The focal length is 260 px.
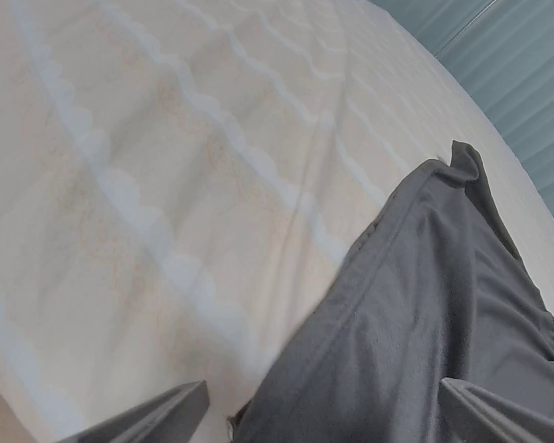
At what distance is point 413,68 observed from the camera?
50.7cm

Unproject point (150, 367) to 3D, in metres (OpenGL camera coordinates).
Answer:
(-0.051, -0.054, -0.086)

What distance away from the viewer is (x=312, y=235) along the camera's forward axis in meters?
0.14

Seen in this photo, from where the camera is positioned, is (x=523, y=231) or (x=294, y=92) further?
(x=523, y=231)

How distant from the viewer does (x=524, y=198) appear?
52.8 cm

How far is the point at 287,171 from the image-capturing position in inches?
6.37

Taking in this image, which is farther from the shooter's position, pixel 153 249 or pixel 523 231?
pixel 523 231

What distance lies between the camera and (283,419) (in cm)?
8.5

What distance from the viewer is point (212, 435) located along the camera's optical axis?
0.08 m

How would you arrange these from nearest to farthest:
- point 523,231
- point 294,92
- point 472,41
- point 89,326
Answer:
point 89,326, point 294,92, point 523,231, point 472,41

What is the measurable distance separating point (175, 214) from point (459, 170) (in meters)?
0.31

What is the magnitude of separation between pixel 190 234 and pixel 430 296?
159 millimetres

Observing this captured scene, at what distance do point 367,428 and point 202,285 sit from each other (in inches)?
4.10

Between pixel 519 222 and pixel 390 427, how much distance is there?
1.716ft

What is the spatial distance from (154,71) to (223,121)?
0.06m

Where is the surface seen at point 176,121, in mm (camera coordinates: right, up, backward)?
(-59, 59, -146)

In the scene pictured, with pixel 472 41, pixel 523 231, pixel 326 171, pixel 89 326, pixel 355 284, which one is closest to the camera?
pixel 89 326

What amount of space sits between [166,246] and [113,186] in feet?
0.13

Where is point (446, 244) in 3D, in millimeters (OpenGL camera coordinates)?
(147, -17, -192)

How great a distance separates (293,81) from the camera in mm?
218

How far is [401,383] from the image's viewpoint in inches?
4.46

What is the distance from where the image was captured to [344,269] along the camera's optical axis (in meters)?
0.14

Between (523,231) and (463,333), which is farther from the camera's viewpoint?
(523,231)
